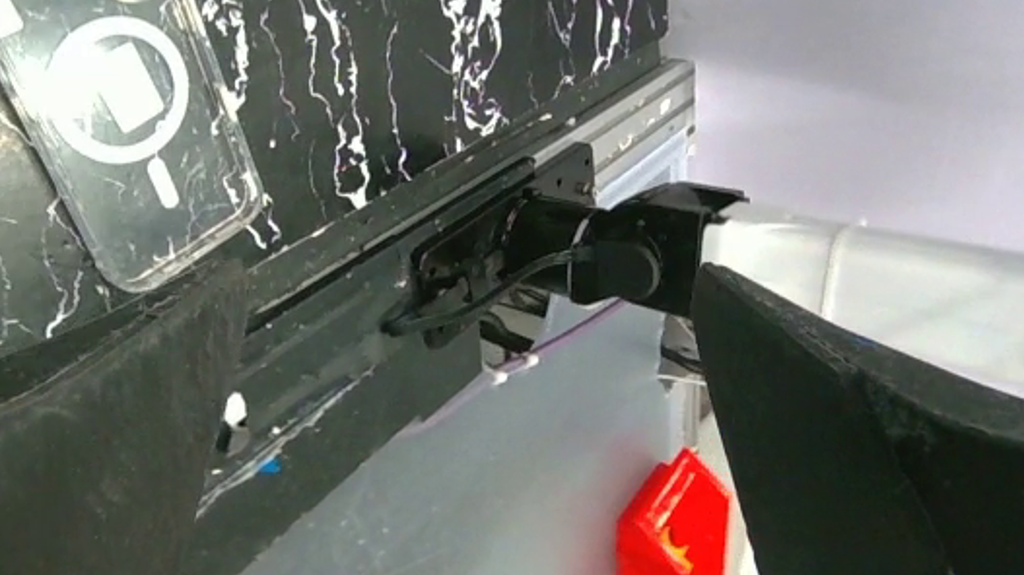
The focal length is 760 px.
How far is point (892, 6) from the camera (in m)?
0.576
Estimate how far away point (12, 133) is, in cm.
26.5
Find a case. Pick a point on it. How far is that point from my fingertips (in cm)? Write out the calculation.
Where the fingertips would meet: at (467, 280), depth ≈ 14.9 cm
Case: at (100, 55), depth ≈ 28.2 cm
Ahead = object depth - fingertip depth = 28.2 - 14.9 = 13.3 cm
Right of the fingertips ≈ -13.9 cm
Down from the fingertips ≈ -6.7 cm
Total distance = sqrt(ahead^2 + right^2 + down^2) = sqrt(13.3^2 + (-13.9)^2 + (-6.7)^2) = 20.4 cm
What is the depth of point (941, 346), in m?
0.350
